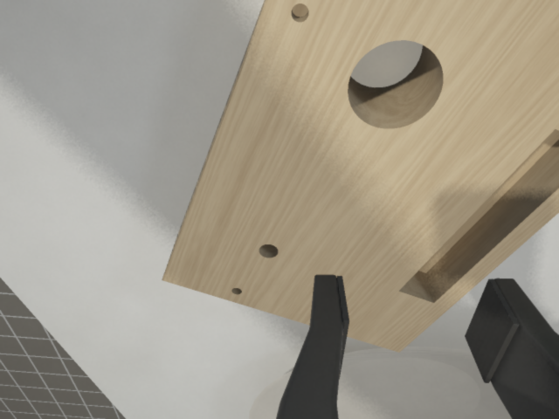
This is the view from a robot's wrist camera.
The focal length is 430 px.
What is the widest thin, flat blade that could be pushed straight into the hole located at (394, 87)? 1.1 inches
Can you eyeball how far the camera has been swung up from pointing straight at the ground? 40 degrees
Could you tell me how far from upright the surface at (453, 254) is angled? 0 degrees
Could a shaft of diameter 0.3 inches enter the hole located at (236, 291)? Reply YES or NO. NO
